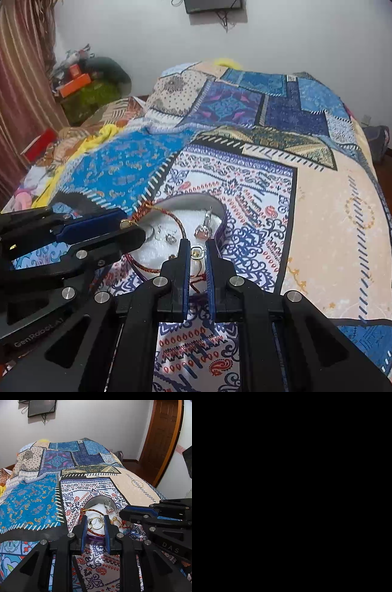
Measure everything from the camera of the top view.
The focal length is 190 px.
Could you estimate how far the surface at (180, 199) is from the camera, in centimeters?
Depth: 18.1 cm.
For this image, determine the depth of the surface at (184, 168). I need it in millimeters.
About 254 mm from the camera.
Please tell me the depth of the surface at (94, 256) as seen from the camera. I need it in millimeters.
I'd say 90 mm.
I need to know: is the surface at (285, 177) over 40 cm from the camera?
Nope.
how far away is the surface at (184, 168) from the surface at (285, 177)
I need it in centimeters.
Approximately 13.9 cm.
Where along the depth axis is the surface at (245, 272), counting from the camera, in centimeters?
Estimated at 15.3 cm.
